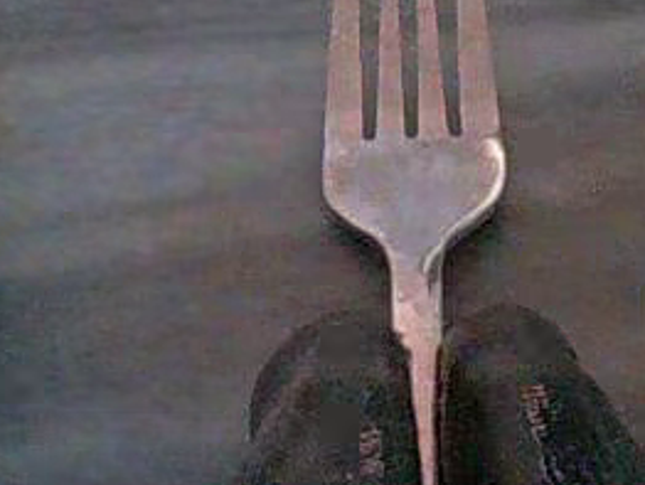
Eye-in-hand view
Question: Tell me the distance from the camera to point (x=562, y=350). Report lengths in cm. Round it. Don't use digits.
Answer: nine centimetres

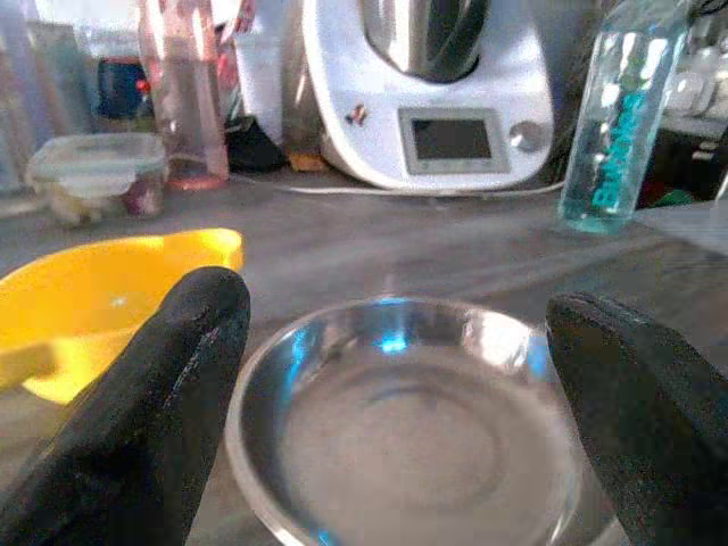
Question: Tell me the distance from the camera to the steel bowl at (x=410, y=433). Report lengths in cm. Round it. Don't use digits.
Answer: twenty-one centimetres

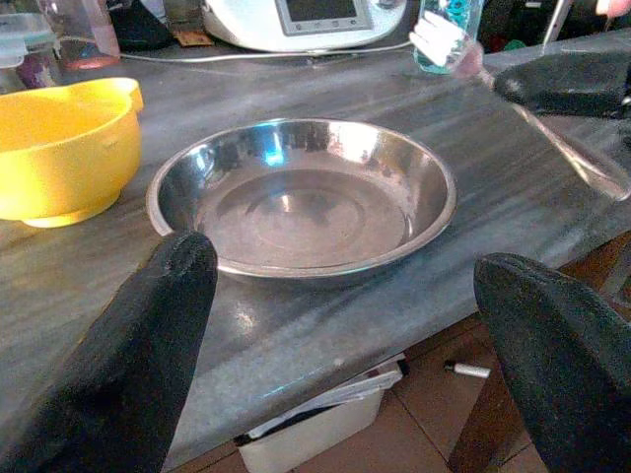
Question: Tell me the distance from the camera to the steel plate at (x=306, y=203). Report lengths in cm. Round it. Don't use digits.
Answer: twenty-four centimetres

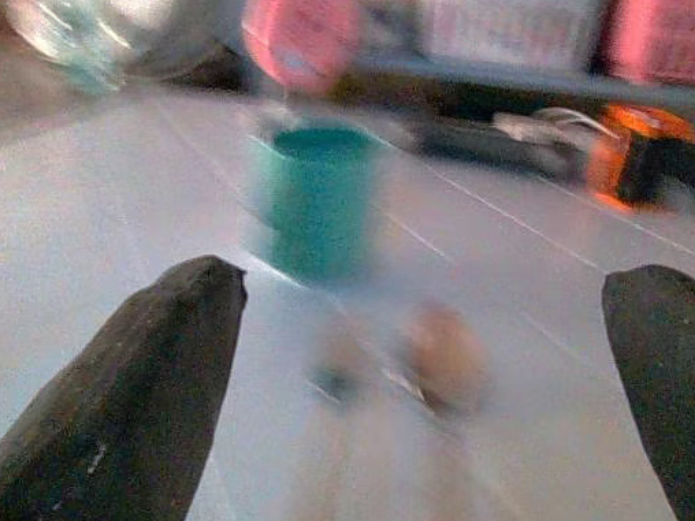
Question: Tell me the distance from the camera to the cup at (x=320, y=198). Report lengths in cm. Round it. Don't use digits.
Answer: thirty-four centimetres

